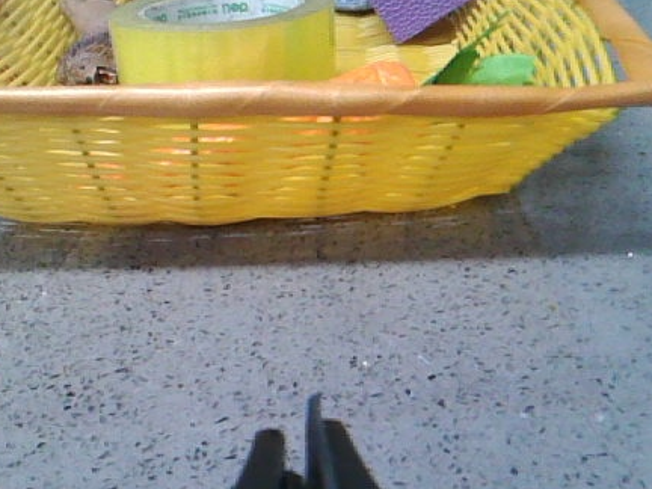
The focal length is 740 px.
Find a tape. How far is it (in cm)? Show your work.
Position in the image: (234, 32)
Edge pixels: (112, 37), (333, 31)
Size in the image = √((333 - 112)² + (37 - 31)²) = 221 px
Actual size ≈ 10.0 cm
Depth = focal length · actual size / size in the image = 740 · 10.0 / 221 = 33.5 cm
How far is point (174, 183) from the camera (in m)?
0.272
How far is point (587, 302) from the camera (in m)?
0.245
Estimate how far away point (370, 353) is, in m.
0.229
